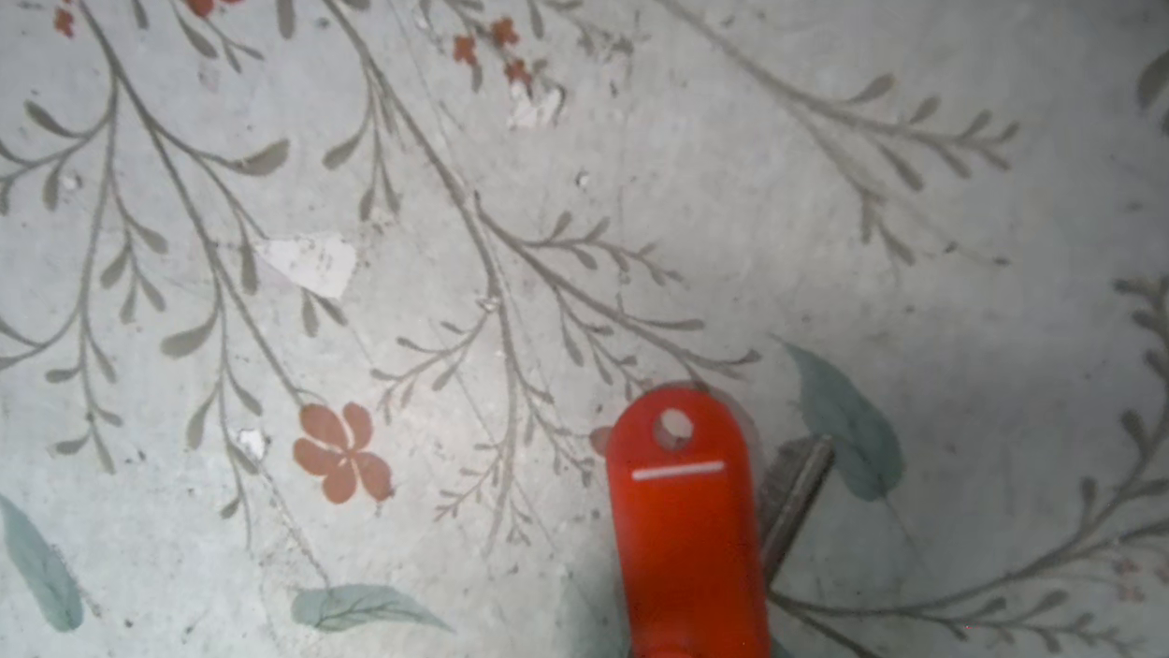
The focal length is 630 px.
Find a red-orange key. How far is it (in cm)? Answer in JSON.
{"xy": [679, 465], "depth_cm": 9.6}
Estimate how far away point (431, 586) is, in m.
0.112
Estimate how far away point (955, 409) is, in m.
0.092
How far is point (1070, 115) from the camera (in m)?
0.082
